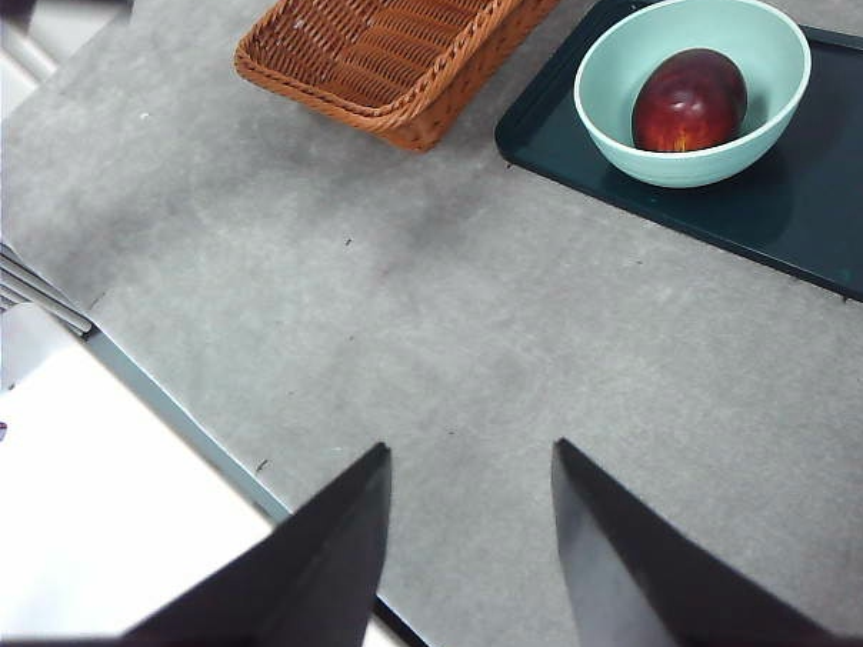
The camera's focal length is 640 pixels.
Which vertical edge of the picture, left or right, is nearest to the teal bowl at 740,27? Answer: Right.
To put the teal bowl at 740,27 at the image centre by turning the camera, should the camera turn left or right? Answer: Right.
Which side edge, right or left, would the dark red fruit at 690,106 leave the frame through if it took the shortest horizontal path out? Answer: Right.
